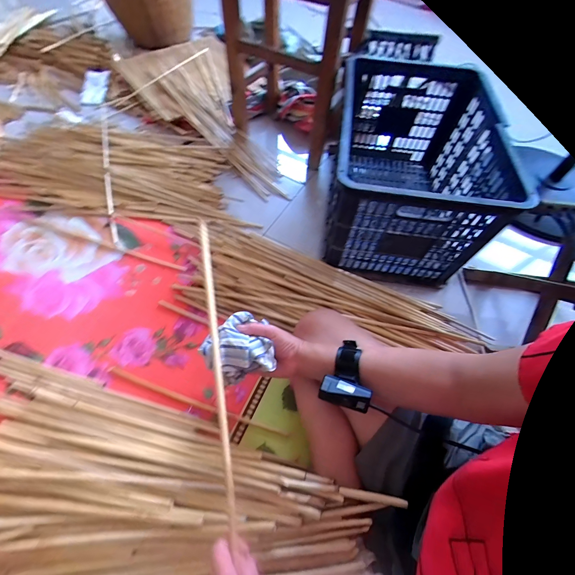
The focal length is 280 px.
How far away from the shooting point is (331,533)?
40.9 cm

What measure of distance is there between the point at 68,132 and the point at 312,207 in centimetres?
85.0

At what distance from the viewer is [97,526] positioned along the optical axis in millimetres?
422

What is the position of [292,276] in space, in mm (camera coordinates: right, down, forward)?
(11, -27, 669)

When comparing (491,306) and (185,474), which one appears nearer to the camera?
(185,474)

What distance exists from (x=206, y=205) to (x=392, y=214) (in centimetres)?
52.0

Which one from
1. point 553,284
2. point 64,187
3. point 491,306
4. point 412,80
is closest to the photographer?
point 553,284

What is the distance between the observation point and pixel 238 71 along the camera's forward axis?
31.41 inches

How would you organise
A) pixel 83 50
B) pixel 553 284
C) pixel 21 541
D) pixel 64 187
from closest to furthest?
pixel 21 541 → pixel 553 284 → pixel 64 187 → pixel 83 50

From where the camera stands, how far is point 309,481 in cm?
43.9

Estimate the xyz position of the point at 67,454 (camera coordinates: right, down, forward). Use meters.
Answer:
(-0.367, 0.278, 0.474)

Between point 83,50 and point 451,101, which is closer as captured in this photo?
point 451,101

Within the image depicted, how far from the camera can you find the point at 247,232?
75.9 centimetres

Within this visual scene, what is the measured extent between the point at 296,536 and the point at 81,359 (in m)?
0.52

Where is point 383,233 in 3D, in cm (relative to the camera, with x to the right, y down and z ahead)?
(19.2, -10.8, 57.0)

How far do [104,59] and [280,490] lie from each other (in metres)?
1.69

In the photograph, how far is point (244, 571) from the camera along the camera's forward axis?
1.011ft

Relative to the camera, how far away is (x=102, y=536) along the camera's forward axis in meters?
0.42

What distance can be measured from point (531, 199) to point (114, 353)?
2.689 feet

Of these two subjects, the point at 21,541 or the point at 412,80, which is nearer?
the point at 21,541

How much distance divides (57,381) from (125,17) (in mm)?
1537

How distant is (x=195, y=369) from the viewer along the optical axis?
0.59m

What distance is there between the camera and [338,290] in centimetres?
65.0
